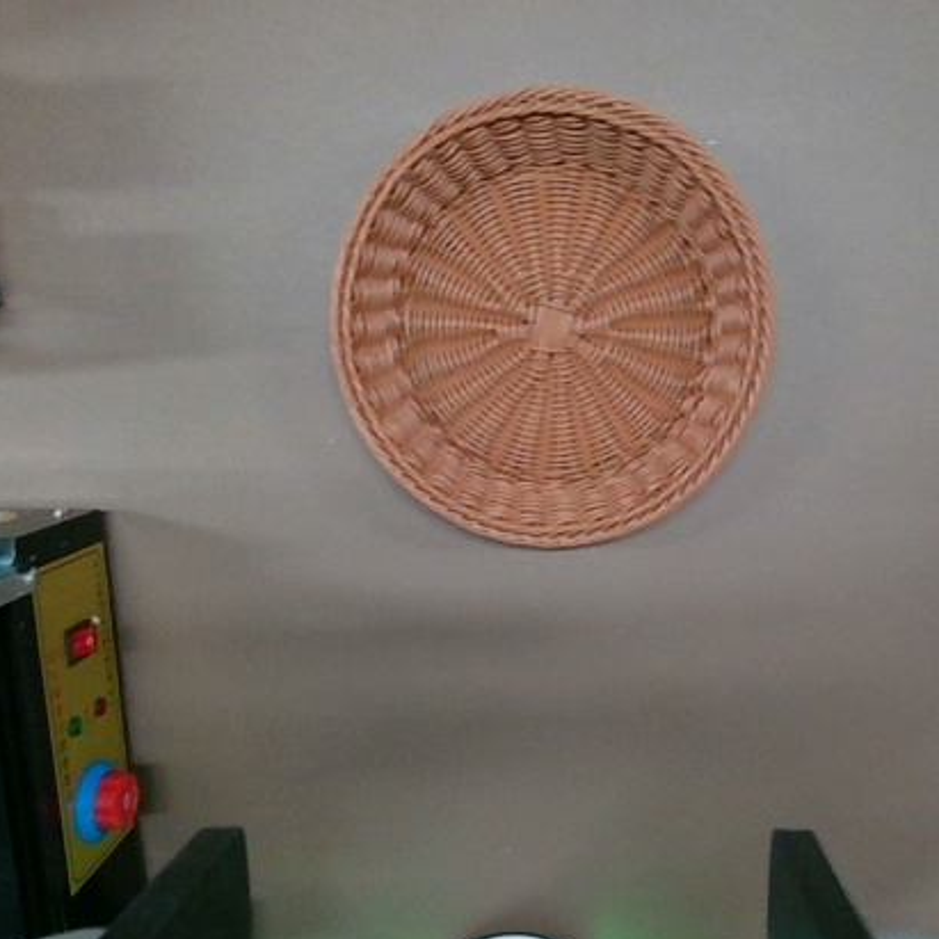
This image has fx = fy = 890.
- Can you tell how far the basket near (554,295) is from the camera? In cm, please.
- Somewhere near 62.3 centimeters.
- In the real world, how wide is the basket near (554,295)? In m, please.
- Probably around 0.288 meters.
